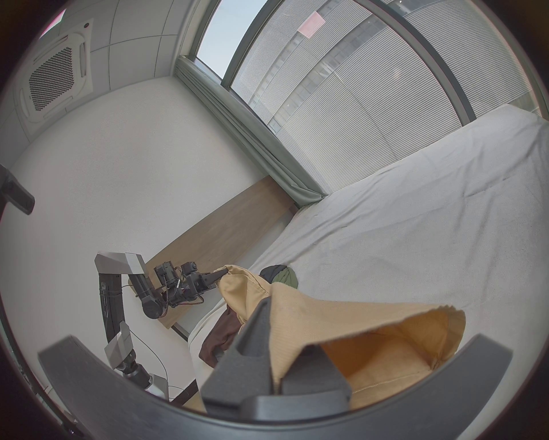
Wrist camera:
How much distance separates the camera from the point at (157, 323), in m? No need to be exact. 0.64 m
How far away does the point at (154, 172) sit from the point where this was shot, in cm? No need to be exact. 94 cm
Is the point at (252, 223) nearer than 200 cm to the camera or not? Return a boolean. True
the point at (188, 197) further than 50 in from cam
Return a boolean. False
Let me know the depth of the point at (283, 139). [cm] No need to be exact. 133 cm
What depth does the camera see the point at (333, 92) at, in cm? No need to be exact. 85 cm
